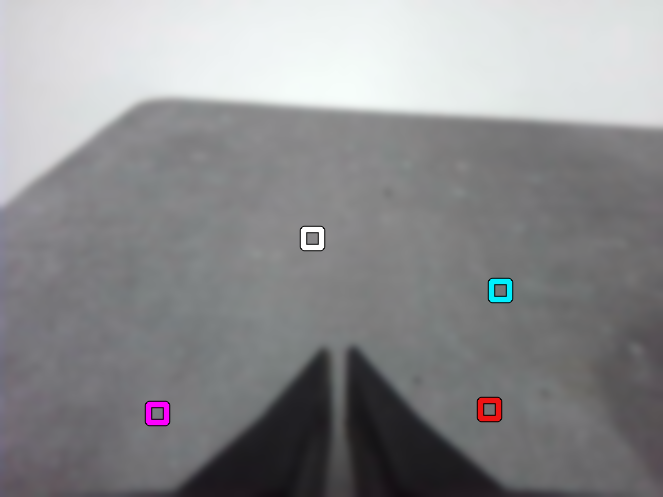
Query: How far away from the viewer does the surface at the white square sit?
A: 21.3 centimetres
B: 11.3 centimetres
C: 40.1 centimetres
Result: C
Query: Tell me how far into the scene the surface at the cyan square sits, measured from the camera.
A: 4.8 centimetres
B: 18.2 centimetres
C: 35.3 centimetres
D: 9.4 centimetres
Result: C
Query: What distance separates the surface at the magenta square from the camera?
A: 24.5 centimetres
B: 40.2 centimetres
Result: A
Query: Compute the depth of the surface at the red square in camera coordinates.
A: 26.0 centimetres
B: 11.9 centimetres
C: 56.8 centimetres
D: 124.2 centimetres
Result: A
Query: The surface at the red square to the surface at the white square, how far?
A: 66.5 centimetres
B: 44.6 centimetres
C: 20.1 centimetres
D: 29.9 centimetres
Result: C
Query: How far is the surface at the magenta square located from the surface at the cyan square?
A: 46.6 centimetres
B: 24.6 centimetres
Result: B
